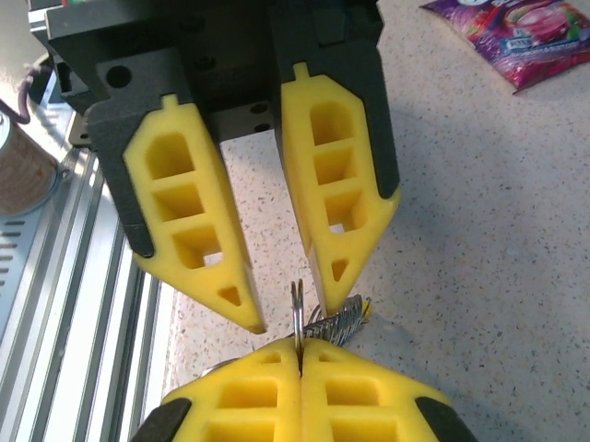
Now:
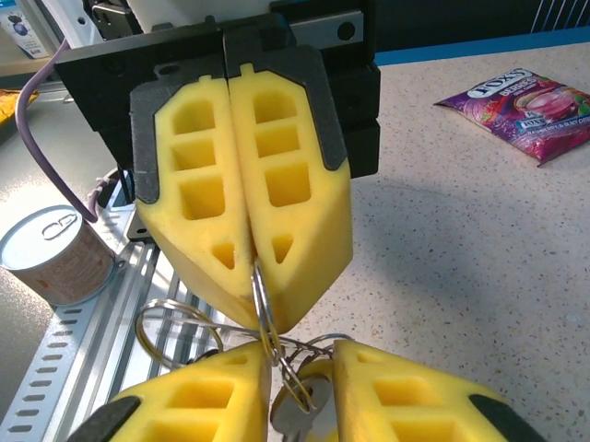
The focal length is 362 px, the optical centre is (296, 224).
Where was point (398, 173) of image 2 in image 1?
hidden
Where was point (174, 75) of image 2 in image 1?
moved
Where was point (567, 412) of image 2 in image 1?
[488, 333]
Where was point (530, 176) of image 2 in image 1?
[504, 104]
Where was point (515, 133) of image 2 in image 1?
[499, 53]
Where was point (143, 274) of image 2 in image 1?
[91, 185]
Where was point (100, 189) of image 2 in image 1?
[30, 79]
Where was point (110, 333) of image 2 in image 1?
[59, 248]
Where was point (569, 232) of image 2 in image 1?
[527, 168]
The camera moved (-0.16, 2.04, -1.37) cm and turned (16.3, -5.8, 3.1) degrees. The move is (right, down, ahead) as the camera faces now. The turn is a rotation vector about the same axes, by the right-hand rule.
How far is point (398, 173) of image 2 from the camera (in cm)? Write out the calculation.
In image 1: hidden, so can't triangulate
Depth by eye ≈ 41.2 cm
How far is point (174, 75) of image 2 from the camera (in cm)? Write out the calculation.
In image 1: it moved, so can't triangulate
Depth by eye ≈ 10.6 cm
